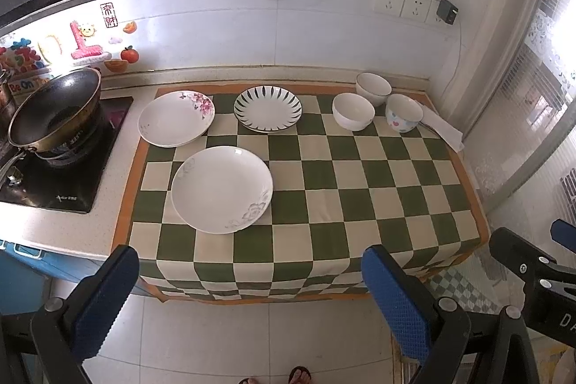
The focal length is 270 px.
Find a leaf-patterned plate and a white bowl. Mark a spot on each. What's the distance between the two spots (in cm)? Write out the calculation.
Leaf-patterned plate: pixel (265, 108), depth ≈ 75.6 cm
White bowl: pixel (354, 110), depth ≈ 73.1 cm
Gap in the image plane ≈ 25.4 cm
Depth gap = 75.6 - 73.1 = 2.5 cm
Straight-line distance = √(gap in the image plane² + depth gap²) = √(25.4² + 2.5²) = 25.5 cm
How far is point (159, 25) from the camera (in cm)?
68.5
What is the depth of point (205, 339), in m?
1.052
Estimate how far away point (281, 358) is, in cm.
99.6
